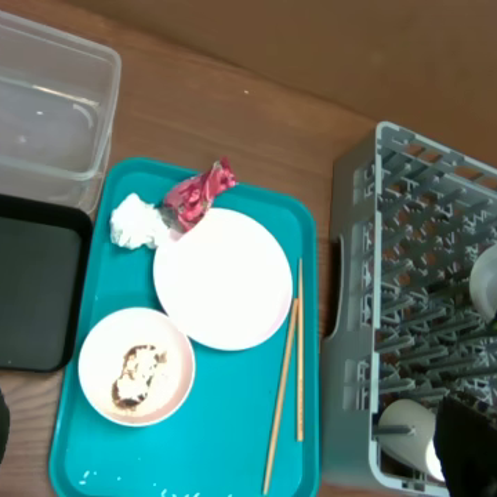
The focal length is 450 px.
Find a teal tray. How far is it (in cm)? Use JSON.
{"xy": [192, 456], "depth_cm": 49.3}
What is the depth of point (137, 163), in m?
0.592
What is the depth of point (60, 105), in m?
0.589
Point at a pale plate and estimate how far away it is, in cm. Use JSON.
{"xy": [224, 275], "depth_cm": 58.7}
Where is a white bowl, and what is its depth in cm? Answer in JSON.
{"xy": [134, 326], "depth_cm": 49.1}
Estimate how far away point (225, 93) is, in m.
0.709
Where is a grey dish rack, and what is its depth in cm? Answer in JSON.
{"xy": [425, 202], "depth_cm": 75.0}
